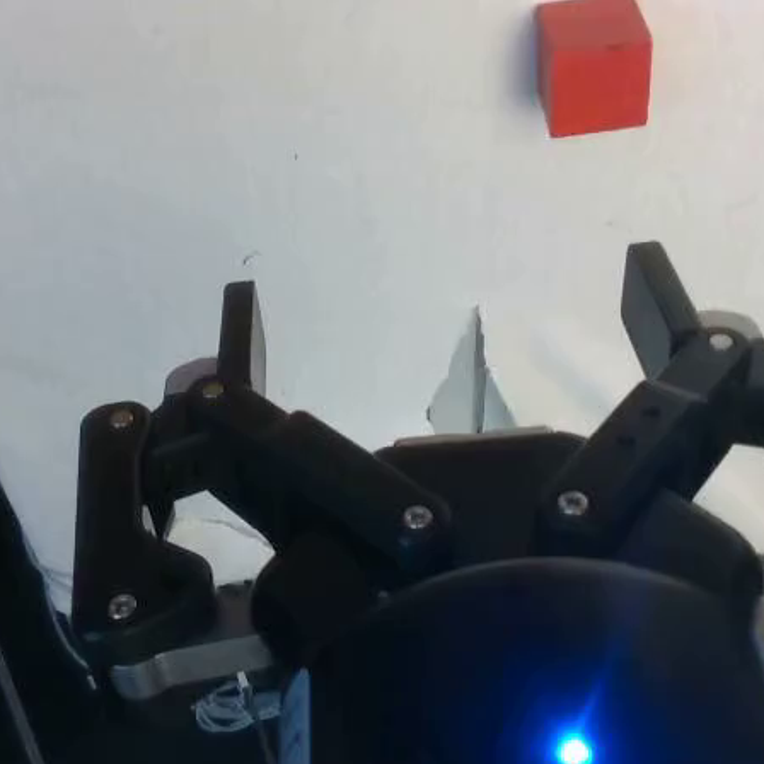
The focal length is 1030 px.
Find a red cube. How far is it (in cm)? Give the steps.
Location: (594, 46)
Edges: (540, 68), (651, 62)
Size in pixels = √((651 − 540)² + (68 − 62)²) = 111 px
True size ≈ 5.3 cm
Depth = focal length × true size ÷ size in pixels = 1030 × 5.3 ÷ 111 = 49.2 cm
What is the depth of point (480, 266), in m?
0.66
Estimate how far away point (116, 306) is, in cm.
69.7
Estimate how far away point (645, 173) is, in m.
0.61
